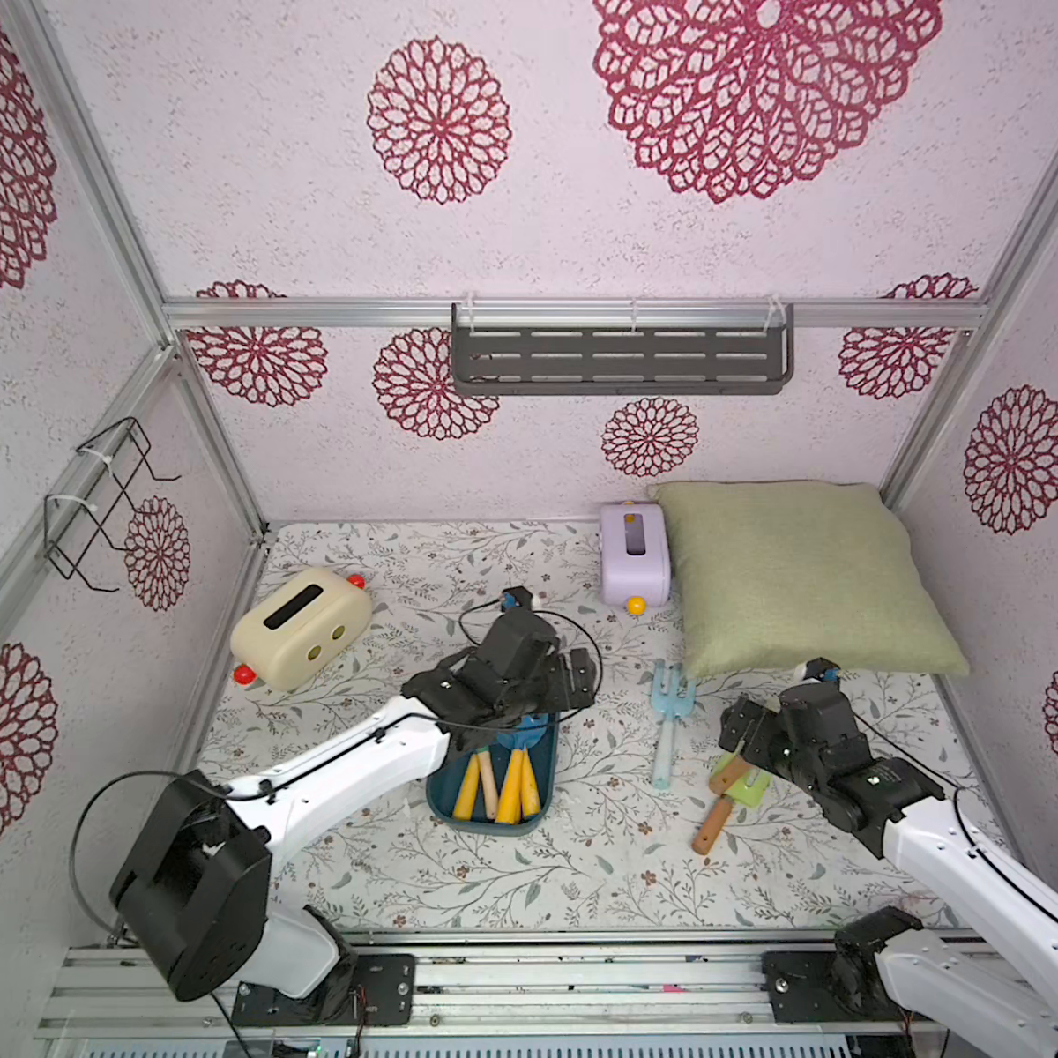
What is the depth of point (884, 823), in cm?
56.7
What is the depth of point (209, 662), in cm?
110.7
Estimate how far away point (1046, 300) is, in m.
0.881
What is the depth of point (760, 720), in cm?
76.3
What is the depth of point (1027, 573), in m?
0.911
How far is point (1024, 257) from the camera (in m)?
0.876
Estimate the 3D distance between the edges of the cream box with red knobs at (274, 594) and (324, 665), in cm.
13.3
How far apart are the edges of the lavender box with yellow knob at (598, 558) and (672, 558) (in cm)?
12.0
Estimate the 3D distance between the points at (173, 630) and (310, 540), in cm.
29.5
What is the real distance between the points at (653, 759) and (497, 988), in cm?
35.0
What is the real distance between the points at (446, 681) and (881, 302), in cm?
84.4
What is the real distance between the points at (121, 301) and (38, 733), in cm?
57.1
